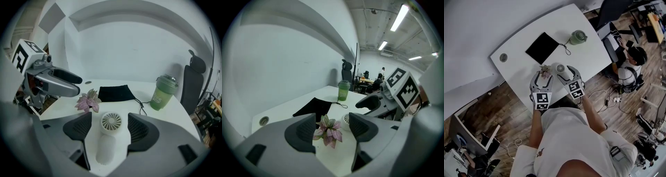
1. Is the plant seen at (329, 131) located more distant from the camera compared to the spot at (343, 55)?
No.
2. For this image, determine the depth of the spot at (348, 99).
Around 16.7 inches.
3. I'd like the distance from the camera to the spot at (343, 112).
Around 11.2 inches.
4. Between the spot at (340, 111) and the spot at (314, 59), what's closest to the camera?
The spot at (340, 111).
5. I want to know how far the spot at (309, 85) is from the camera.
Around 20.9 inches.
6. How far is the spot at (291, 65) from where the picture was taken?
Around 13.0 inches.
